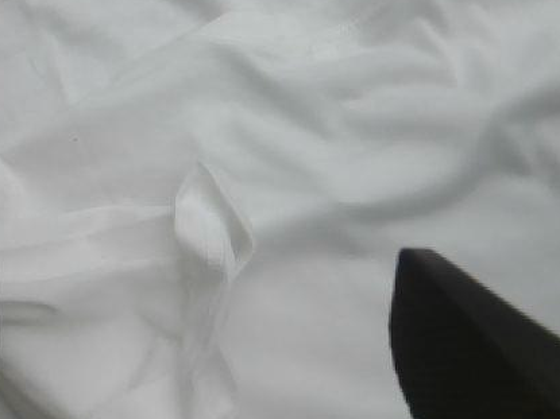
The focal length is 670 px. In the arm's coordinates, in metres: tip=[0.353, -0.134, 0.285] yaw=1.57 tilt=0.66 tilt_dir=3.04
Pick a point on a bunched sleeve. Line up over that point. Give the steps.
Bunched sleeve: pixel (104, 248)
Spot straight below the gripper: (167, 314)
Error right in the image ≈ -0.030 m
Error up in the image ≈ 0.032 m
Image right, in the arm's axes = (cos(yaw), sin(yaw)) = (cos(1.57), sin(1.57)) = (0.001, 1.000)
Image up, in the arm's axes = (-sin(yaw), cos(yaw)) = (-1.000, 0.001)
Move = error right × image right + error up × image up = -0.030 × (0.001, 1.000) + 0.032 × (-1.000, 0.001) = (-0.032, -0.030) m
New position = tip + move = (0.353, -0.134) + (-0.032, -0.030) = (0.321, -0.164) m
Distance to move = √((-0.032)² + (-0.030)²) = 0.044 m
Lined up to begin with (within 0.02 m)? 0.044 ≥ 0.02, so no
